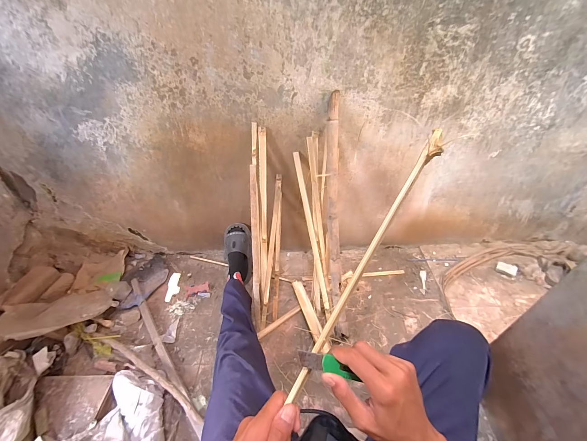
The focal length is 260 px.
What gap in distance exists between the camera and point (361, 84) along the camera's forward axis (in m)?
0.854

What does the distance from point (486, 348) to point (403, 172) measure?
0.722 meters

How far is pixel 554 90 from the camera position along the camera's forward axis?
872 mm

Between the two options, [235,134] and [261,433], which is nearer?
[261,433]

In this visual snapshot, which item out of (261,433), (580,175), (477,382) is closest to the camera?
(261,433)

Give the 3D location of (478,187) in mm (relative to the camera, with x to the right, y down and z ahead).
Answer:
(791, -142, 1115)

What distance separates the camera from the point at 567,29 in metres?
0.761

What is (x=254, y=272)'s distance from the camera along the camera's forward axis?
3.375 feet

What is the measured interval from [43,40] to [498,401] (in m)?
1.678

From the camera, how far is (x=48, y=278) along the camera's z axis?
43.45 inches

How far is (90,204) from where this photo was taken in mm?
1133

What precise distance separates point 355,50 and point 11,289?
5.079 ft

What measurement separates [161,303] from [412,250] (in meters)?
1.217

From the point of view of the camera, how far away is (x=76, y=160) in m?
1.010

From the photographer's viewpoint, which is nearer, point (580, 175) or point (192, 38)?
point (192, 38)

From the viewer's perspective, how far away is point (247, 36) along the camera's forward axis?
763 mm

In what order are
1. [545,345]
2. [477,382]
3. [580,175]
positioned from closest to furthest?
1. [477,382]
2. [545,345]
3. [580,175]

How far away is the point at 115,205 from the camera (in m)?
1.140

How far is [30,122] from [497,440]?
5.890ft

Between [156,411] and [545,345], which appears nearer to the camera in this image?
[545,345]

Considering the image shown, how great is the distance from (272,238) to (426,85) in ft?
2.492

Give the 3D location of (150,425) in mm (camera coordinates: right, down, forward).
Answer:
(-424, 610, 776)

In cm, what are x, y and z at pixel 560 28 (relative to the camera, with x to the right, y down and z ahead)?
(77.5, -55.8, 76.0)
